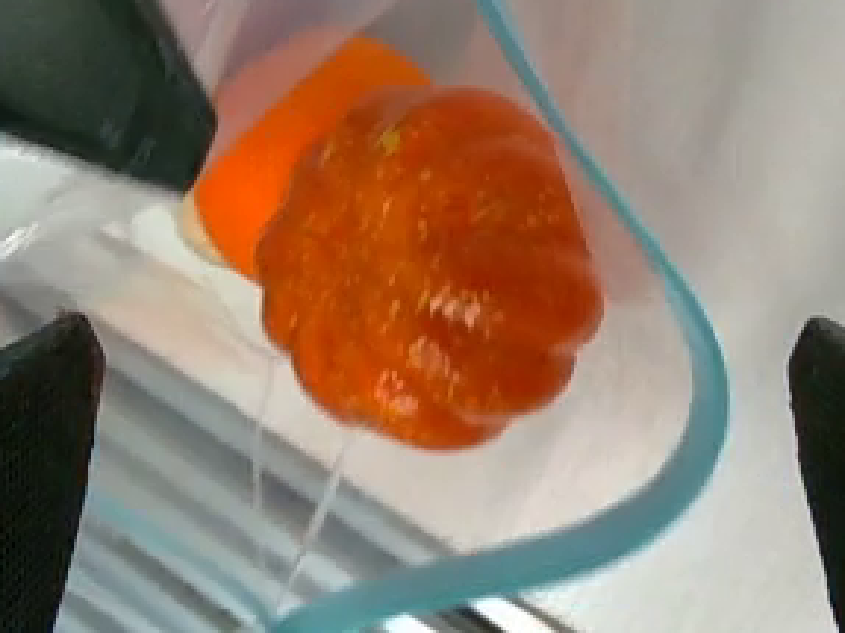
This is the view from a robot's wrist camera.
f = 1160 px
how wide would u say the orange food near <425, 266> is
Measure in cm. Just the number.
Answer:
7.9
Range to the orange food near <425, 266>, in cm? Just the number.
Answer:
24.7
